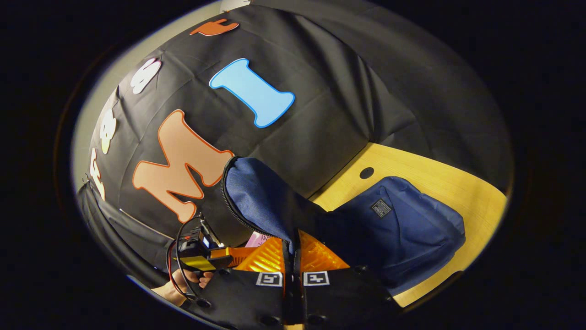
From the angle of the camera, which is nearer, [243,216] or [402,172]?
[243,216]

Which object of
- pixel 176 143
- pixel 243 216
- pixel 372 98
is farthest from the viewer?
pixel 372 98

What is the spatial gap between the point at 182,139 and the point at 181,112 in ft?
0.341

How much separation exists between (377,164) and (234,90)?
1.844 feet

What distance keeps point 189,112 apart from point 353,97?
1.884 feet

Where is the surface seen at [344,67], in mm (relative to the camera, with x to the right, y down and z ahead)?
(191, -430, 394)

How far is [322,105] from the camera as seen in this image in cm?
44.6

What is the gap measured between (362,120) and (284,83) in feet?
1.090

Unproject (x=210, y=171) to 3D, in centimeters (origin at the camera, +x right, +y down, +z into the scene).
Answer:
(-25.7, 1.0, 40.5)

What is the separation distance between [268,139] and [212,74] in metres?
0.343

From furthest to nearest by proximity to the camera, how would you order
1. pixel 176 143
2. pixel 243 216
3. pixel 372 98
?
pixel 372 98 → pixel 176 143 → pixel 243 216

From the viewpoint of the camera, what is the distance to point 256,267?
2.70 inches

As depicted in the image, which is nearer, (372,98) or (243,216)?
(243,216)

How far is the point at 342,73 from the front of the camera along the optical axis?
409 mm

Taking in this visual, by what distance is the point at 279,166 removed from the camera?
1.525 ft

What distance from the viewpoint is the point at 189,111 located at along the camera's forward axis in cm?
34.5

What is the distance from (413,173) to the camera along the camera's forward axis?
0.323 metres

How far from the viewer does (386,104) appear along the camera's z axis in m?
0.468

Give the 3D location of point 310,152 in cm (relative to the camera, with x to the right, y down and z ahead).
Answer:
(5.8, -6.2, 48.1)

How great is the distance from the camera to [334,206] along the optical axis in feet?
1.520

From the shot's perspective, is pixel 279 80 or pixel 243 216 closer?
pixel 243 216

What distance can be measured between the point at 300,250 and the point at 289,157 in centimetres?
39.1

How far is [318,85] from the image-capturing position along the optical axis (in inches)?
16.70
